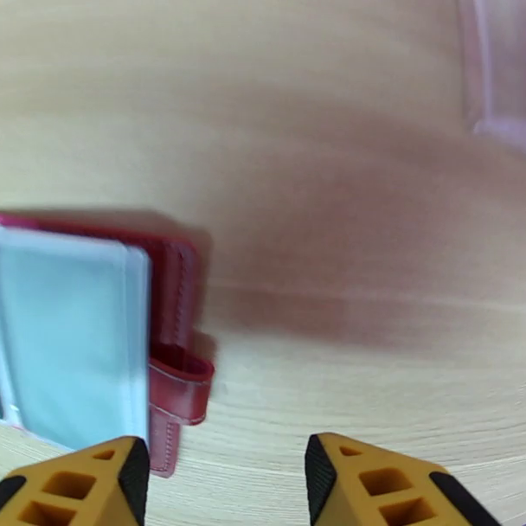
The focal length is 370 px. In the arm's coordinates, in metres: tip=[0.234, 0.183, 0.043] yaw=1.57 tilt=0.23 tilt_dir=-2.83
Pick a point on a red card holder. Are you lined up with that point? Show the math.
Red card holder: at (180, 375)
Where the gripper would land: (238, 378)
Offset right in the image ≈ -0.019 m
Offset up in the image ≈ 0.007 m
Image right, in the arm's axes = (cos(yaw), sin(yaw)) = (cos(1.57), sin(1.57)) = (0.001, 1.000)
Image up, in the arm's axes = (-sin(yaw), cos(yaw)) = (-1.000, 0.001)
Move = offset right * image right + offset up * image up = -0.019 * (0.001, 1.000) + 0.007 * (-1.000, 0.001) = (-0.007, -0.019) m
Goal = tip + move = (0.234, 0.183) + (-0.007, -0.019) = (0.227, 0.164) m
Distance to move = sqrt((-0.007)^2 + (-0.019)^2) = 0.02025 m
Lined up (within 0.02 m)? 0.02025 >= 0.02, so no
